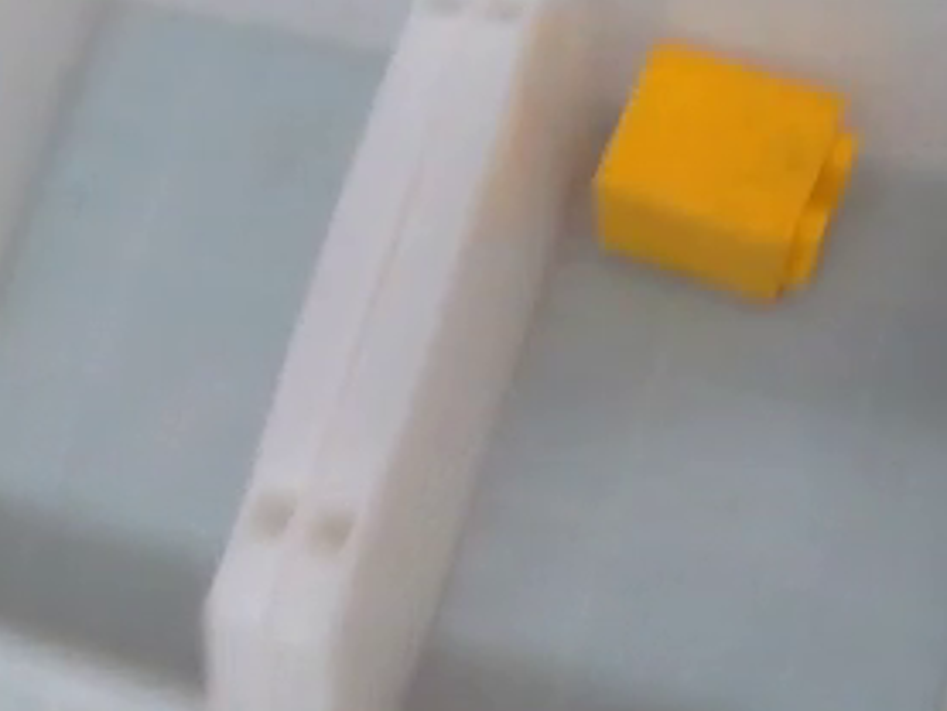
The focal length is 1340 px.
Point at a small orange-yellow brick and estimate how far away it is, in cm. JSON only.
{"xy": [729, 158], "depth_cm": 24.8}
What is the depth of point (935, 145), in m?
0.26
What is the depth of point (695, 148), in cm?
24.9
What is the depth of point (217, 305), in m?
0.30
